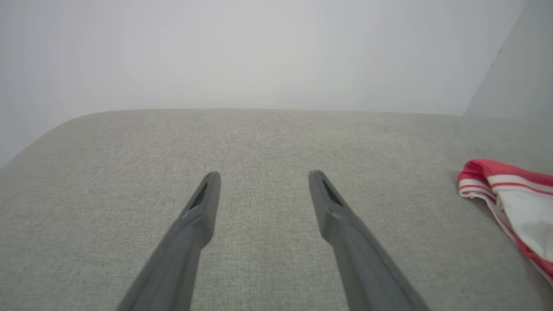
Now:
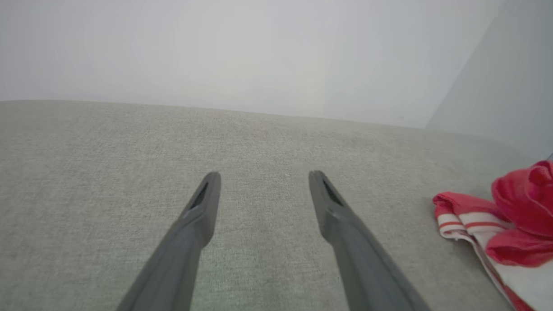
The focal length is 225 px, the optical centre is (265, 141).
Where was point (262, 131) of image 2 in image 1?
[307, 124]
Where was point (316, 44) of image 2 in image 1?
[348, 45]
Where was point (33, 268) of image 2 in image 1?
[177, 210]
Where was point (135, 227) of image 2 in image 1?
[232, 187]
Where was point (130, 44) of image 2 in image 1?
[192, 60]
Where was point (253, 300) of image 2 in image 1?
[315, 228]
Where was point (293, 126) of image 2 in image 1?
[332, 118]
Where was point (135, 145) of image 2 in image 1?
[215, 138]
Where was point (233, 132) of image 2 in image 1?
[284, 126]
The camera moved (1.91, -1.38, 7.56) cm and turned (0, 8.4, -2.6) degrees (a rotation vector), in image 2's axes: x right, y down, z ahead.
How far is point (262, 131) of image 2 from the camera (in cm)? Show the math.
Same point in image 1: (307, 124)
Lens distortion: small
Without the rotation = (307, 124) rotated by (0, -8.4, 2.6) degrees = (274, 125)
Parallax in x = 274 - 262 = 12 px
Pixels from centre = 274 - 265 = 9 px
Depth = (focal length * move right - pixels from centre * move ahead) / parallax = (225 * 1.91 - 9 * 7.56) / 12 = (429.75 - 68.04) / 12 = 361.71 / 12 = 30.1 cm
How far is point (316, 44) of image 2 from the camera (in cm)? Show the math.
Same point in image 1: (348, 45)
Lens distortion: small
Without the rotation = (348, 45) rotated by (0, -8.4, 2.6) degrees = (316, 52)
Parallax in y = 52 - 44 = 8 px, too small to triangulate
Depth by eye: about 49.8 cm
